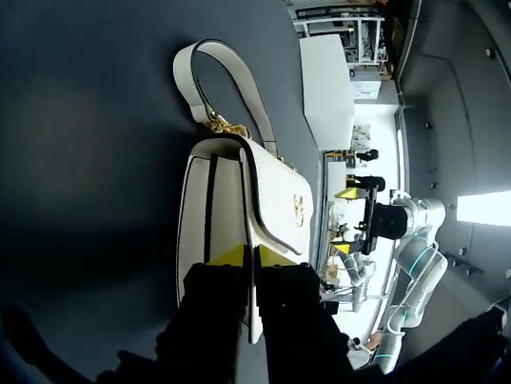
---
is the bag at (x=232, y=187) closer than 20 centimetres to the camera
Yep

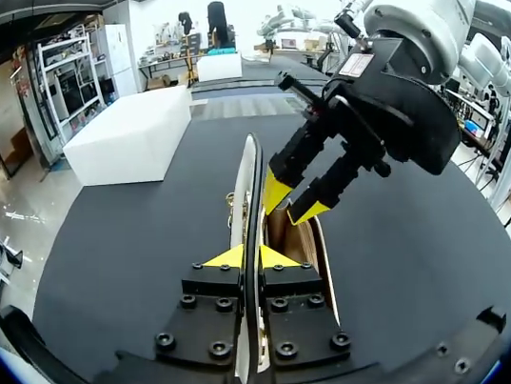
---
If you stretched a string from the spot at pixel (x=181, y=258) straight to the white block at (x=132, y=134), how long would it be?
That's roughly 29.3 centimetres.

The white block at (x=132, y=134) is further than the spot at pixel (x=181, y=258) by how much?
6.0 centimetres farther.

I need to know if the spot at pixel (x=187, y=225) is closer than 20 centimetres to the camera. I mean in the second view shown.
Nope

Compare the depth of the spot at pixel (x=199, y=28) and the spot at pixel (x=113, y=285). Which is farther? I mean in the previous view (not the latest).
The spot at pixel (x=199, y=28) is more distant.

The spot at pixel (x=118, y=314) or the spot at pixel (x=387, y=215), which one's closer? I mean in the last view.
The spot at pixel (x=118, y=314) is closer.

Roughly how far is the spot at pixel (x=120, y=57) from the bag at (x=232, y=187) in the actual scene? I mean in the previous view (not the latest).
Estimated: 10.7 centimetres.

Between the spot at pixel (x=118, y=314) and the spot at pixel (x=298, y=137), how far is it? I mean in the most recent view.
They're about 37.3 centimetres apart.

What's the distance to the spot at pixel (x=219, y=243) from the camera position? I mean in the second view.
Maybe 35.0 centimetres.

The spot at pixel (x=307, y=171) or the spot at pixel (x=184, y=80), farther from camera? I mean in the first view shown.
That's the spot at pixel (x=307, y=171).

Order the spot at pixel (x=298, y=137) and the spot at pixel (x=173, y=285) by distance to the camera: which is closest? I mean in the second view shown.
The closer one is the spot at pixel (x=298, y=137).

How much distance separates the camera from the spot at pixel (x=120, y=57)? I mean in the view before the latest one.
The spot at pixel (x=120, y=57) sits about 7.4 centimetres away.

